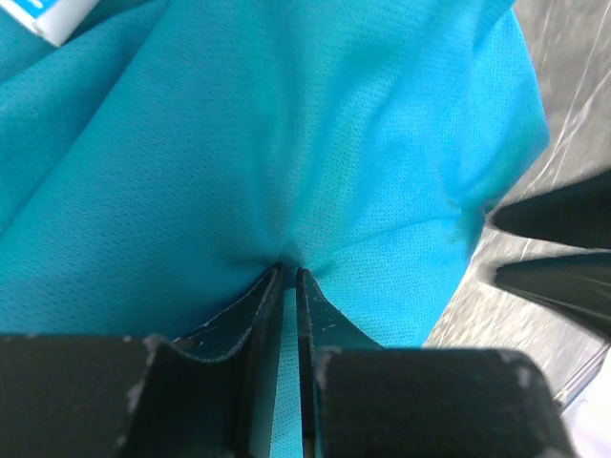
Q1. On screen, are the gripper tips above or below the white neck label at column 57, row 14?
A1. Below.

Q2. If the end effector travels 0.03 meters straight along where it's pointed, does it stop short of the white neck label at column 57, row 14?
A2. No.

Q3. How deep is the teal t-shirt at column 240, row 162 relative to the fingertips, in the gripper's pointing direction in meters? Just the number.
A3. 0.011

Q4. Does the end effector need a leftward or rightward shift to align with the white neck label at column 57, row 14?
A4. left

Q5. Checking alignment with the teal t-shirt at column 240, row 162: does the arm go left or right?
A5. left

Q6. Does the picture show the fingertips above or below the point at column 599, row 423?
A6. Above.

